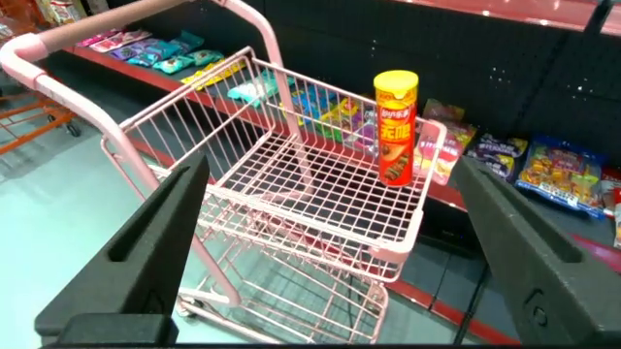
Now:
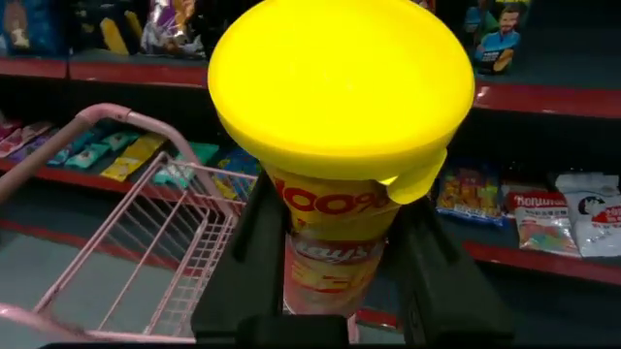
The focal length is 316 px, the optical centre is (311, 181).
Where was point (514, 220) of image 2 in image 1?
[613, 217]
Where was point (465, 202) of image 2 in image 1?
[554, 182]
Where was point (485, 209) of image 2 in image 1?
[578, 196]
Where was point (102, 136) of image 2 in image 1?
[189, 51]
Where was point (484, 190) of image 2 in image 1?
[581, 177]
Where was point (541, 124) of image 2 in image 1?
out of view
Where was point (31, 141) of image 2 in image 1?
[129, 43]
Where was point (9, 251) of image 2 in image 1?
[87, 146]
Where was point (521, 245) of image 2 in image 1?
[616, 243]
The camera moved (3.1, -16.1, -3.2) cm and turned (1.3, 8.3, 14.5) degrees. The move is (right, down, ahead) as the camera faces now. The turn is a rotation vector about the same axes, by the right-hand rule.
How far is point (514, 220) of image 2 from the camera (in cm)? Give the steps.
Same point in image 1: (613, 217)
Lens distortion: small
Corrected for the turn = (613, 217) rotated by (-1.3, -8.3, -14.5) degrees = (536, 157)
Shift in y = 157 − 220 = -63 px
Pixels from centre = 157 − 181 = -24 px
Depth = (focal length × move down − pixels from centre × move ahead) ÷ shift = (316 × (-16.1) − (-24) × (-3.2)) ÷ (-63) = (-5087.6 − 76.8) ÷ (-63) = -5164.4 ÷ (-63) = 82.0 cm
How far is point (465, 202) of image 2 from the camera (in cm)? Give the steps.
Same point in image 1: (554, 182)
Lens distortion: small
Corrected for the turn = (554, 182) rotated by (-1.3, -8.3, -14.5) degrees = (482, 139)
Shift in y = 139 − 202 = -63 px
Pixels from centre = 139 − 181 = -42 px
Depth = (focal length × move down − pixels from centre × move ahead) ÷ shift = (316 × (-16.1) − (-42) × (-3.2)) ÷ (-63) = (-5087.6 − 134.4) ÷ (-63) = -5222 ÷ (-63) = 82.9 cm
